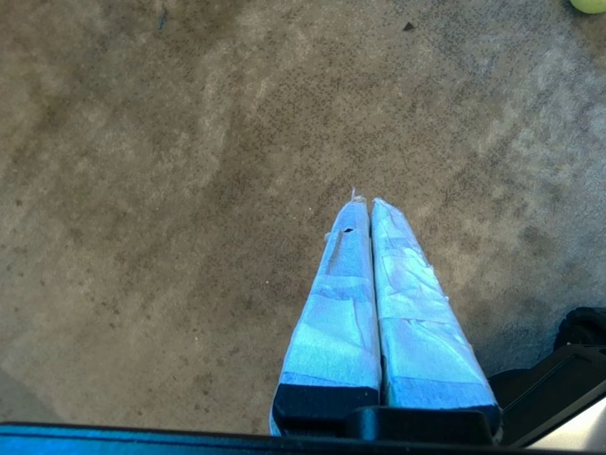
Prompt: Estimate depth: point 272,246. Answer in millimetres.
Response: 555 mm.

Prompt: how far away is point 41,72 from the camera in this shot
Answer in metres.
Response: 0.56 m.

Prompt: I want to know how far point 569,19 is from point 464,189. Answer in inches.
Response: 10 in.

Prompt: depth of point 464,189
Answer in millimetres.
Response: 530 mm.

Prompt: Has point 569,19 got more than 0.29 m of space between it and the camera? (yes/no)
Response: Yes.

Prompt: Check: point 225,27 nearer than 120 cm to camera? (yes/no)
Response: Yes.

